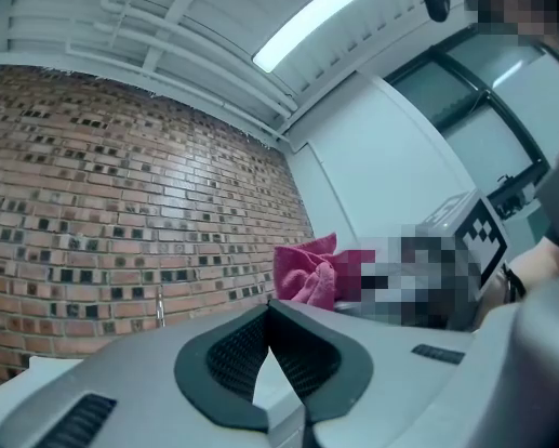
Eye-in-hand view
<question>What's the camera depth reading for the faucet at column 161, row 308 (cm)? Just the number.</question>
<answer>49.7</answer>
<question>what is distance of the spot at pixel column 208, row 330 to the camera
Measure in cm. Just the number.</question>
<answer>6.5</answer>
<question>Find out if the spot at pixel column 393, row 129 is farther than 90 centimetres from the camera</question>
<answer>yes</answer>
<question>Which of these is closer to the viewer: the spot at pixel column 321, row 207 or the spot at pixel column 170, row 224?</question>
<answer>spot at pixel column 170, row 224</answer>
<question>The spot at pixel column 350, row 208: how much farther than the spot at pixel column 161, row 210 (cm)? Just the number.</question>
<answer>83.2</answer>
<question>Tell me the distance between the camera and the spot at pixel column 178, row 149. Measure in cm. Just the number.</question>
<answer>84.6</answer>
